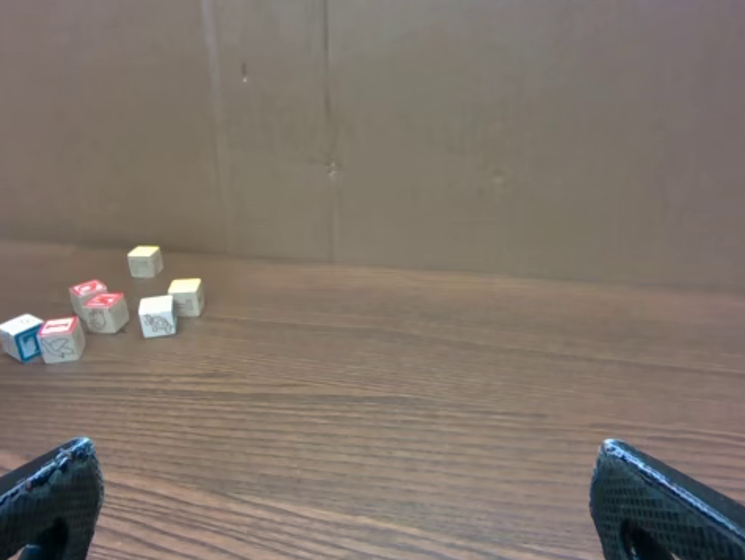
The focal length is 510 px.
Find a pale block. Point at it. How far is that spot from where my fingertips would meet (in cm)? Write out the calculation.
Where the fingertips would meet: at (341, 468), depth ≈ 9.5 cm
Pale block: at (18, 331), depth ≈ 45.5 cm
Ahead = object depth − fingertip depth = 45.5 − 9.5 = 36.0 cm
Right of the fingertips ≈ -29.2 cm
Down from the fingertips ≈ 1.0 cm
Distance = √(ahead² + right² + down²) = √(36.0² + (-29.2)² + 1.0²) = 46.4 cm
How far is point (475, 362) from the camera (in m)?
0.447
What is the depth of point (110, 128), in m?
0.661
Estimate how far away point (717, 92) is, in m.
0.479
